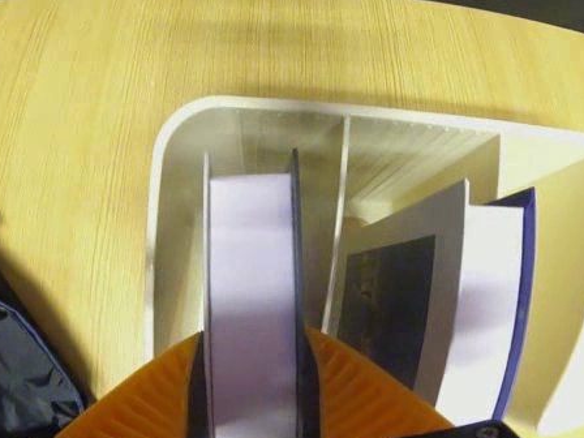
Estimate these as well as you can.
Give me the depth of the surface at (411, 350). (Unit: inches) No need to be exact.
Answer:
6 inches
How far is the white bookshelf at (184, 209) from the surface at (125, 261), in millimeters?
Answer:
159 millimeters
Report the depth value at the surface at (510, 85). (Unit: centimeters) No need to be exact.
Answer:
40 centimeters
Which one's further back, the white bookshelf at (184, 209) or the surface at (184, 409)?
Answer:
The white bookshelf at (184, 209)
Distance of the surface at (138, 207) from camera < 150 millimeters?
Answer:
No
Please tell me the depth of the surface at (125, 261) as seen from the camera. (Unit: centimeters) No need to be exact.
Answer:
34 centimeters
